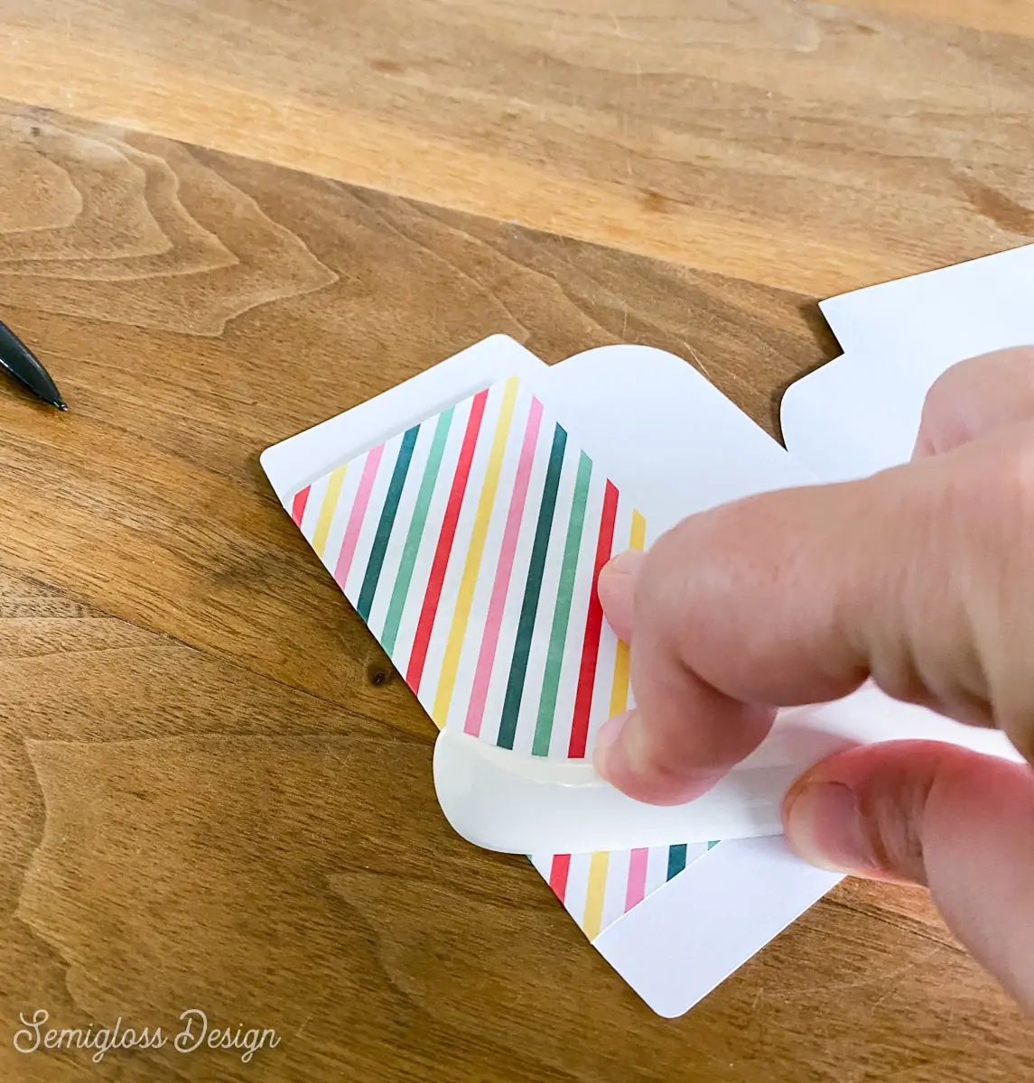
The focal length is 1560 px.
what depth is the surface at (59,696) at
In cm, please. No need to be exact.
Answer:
roughly 25 cm
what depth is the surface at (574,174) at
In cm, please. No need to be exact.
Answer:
roughly 32 cm
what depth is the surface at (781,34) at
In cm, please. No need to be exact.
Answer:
roughly 34 cm
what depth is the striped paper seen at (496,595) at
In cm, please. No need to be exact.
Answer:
roughly 27 cm
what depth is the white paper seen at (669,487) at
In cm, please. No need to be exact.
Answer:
roughly 28 cm
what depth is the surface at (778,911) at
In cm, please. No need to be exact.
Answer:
roughly 24 cm
